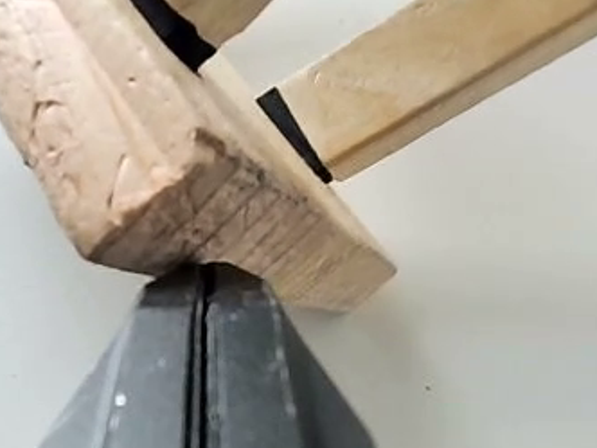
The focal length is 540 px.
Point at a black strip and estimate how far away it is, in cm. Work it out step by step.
Pixel: (277, 108)
Opposite edges: (265, 92), (320, 179)
Size in pixels = √((320 − 265)² + (179 − 92)²) = 103 px
Actual size ≈ 2.9 cm
Distance = focal length × actual size ÷ size in pixels = 540 × 2.9 ÷ 103 = 15.2 cm
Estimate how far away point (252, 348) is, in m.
0.068
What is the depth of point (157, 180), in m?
0.073
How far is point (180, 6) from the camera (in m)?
0.087
